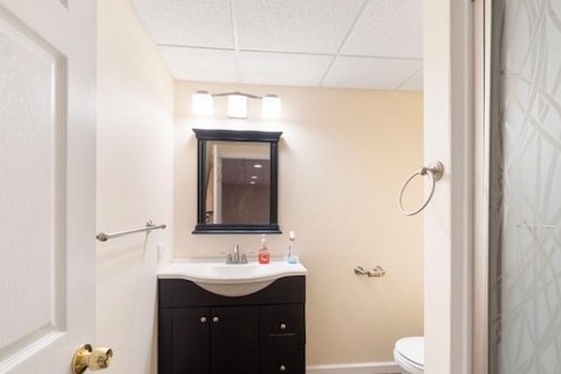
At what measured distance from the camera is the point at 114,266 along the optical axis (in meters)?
1.21

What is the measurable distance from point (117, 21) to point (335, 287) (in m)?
2.13

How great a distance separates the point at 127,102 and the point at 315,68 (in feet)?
4.16

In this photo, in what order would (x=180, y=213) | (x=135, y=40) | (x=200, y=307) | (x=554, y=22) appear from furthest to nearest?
1. (x=180, y=213)
2. (x=200, y=307)
3. (x=135, y=40)
4. (x=554, y=22)

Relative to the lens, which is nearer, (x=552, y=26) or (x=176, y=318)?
(x=552, y=26)

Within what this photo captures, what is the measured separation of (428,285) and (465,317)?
15cm

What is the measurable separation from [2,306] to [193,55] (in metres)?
1.79

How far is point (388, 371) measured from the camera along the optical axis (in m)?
2.26

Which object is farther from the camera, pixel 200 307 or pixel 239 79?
pixel 239 79

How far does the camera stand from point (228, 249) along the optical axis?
2.23 metres

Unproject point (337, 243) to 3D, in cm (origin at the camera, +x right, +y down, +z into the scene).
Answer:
(45, 46, 233)

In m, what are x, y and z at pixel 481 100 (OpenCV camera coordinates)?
(0.58, -0.24, 0.88)

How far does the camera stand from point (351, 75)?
223cm

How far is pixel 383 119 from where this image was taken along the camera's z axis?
2.47 m

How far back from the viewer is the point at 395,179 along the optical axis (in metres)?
2.43

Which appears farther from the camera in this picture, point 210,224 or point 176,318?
point 210,224

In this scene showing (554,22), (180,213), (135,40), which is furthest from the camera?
(180,213)

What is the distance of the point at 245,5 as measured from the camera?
1471 millimetres

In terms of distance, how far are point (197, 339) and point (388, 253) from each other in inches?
62.0

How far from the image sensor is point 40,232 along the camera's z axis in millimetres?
549

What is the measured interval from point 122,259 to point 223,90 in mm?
1507

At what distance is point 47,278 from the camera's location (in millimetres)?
560

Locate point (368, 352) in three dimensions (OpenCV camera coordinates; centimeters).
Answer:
(70, 134, 228)
